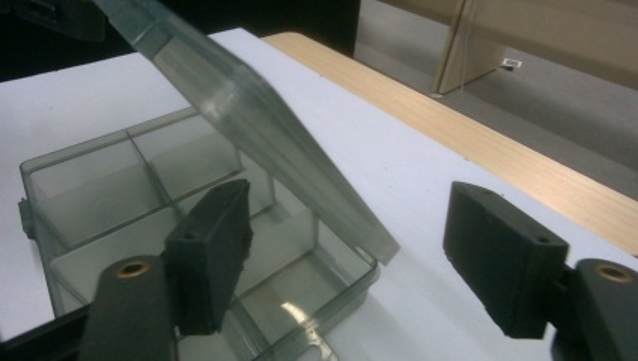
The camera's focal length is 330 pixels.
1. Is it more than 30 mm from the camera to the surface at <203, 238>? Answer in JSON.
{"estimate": true}
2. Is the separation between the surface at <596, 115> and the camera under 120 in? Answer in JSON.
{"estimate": true}
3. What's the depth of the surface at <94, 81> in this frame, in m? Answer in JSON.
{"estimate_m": 0.366}
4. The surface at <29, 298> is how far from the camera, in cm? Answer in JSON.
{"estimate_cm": 18.7}
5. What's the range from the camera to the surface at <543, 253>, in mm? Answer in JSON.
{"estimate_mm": 65}
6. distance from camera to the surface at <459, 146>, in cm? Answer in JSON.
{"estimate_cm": 33.6}
